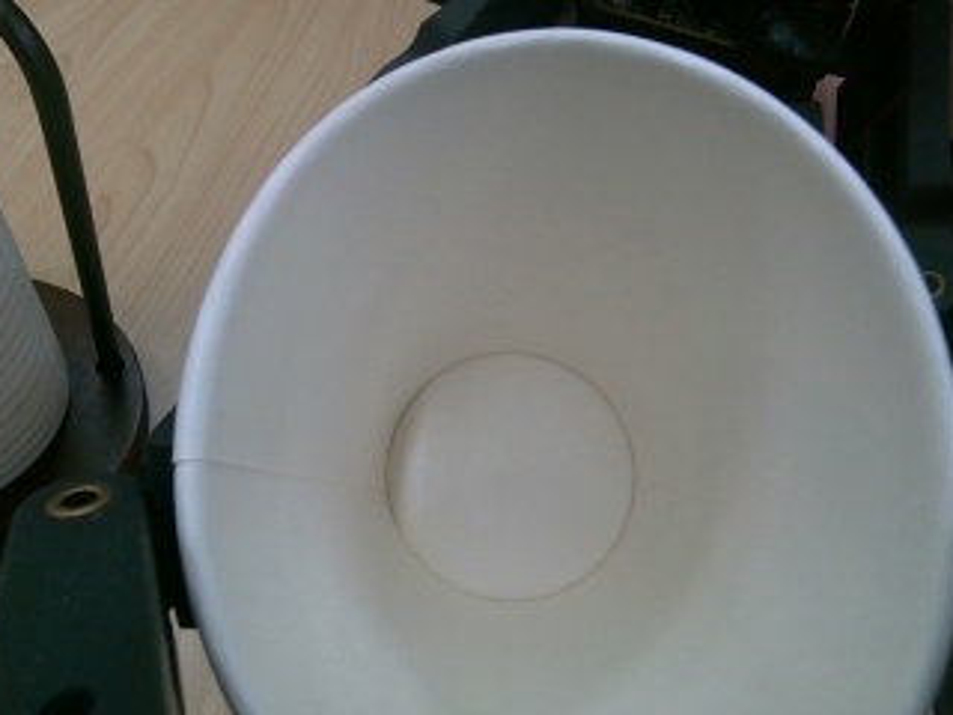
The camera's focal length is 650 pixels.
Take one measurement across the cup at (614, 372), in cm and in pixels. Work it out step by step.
Real size ≈ 8.1 cm
Endpoints: (186, 372), (948, 372)
Size in pixels = 948 - 186 = 762 px
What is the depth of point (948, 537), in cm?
6.4
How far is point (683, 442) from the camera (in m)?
0.105
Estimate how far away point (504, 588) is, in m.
0.124
